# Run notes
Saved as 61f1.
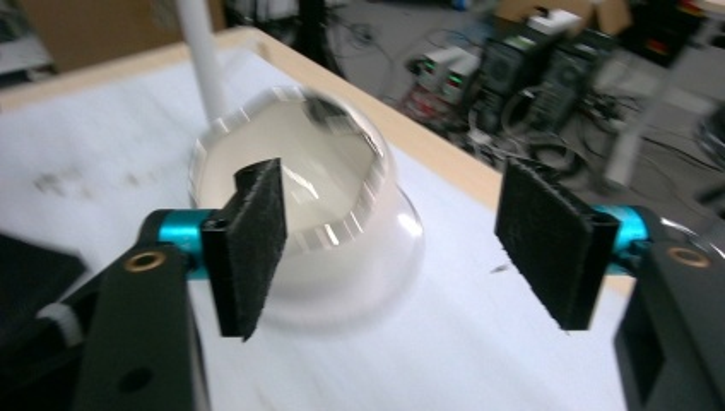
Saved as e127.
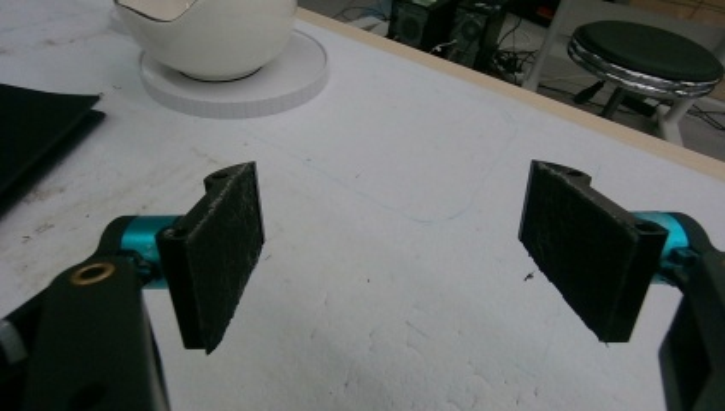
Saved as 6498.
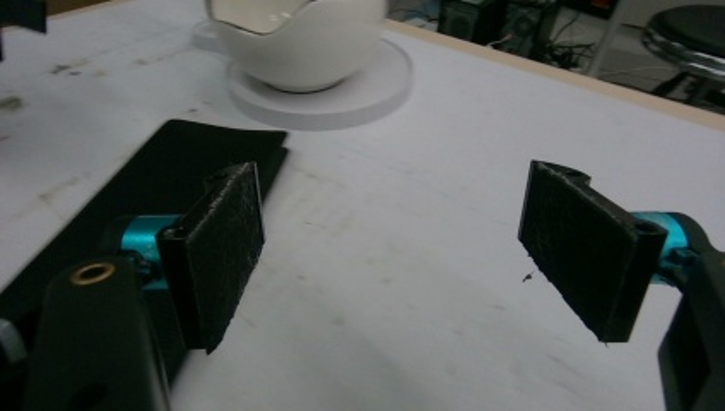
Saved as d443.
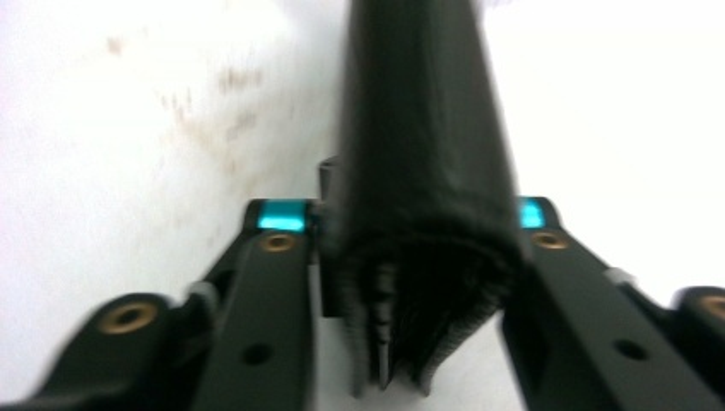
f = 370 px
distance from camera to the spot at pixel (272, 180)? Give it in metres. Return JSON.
{"answer_m": 0.142}
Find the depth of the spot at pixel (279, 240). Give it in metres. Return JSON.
{"answer_m": 0.078}
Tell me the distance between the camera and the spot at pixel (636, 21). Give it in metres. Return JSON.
{"answer_m": 0.212}
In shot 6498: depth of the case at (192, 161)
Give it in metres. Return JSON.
{"answer_m": 0.251}
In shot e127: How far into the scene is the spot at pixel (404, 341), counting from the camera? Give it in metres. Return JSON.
{"answer_m": 0.181}
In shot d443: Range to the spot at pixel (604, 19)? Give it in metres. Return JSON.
{"answer_m": 0.212}
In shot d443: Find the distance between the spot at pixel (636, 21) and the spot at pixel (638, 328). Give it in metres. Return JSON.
{"answer_m": 0.231}
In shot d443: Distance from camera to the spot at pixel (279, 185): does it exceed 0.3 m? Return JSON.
{"answer": false}
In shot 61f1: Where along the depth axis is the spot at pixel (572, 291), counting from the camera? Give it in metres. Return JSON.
{"answer_m": 0.077}
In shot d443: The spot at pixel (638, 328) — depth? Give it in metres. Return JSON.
{"answer_m": 0.055}
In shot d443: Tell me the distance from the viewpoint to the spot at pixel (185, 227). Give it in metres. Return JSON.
{"answer_m": 0.131}
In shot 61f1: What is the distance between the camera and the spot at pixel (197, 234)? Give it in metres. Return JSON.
{"answer_m": 0.077}
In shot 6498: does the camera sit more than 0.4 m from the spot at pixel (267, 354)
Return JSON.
{"answer": false}
